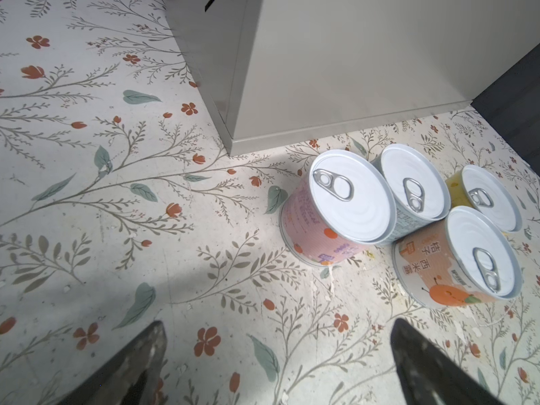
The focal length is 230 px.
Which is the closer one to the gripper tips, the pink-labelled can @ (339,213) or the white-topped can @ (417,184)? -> The pink-labelled can.
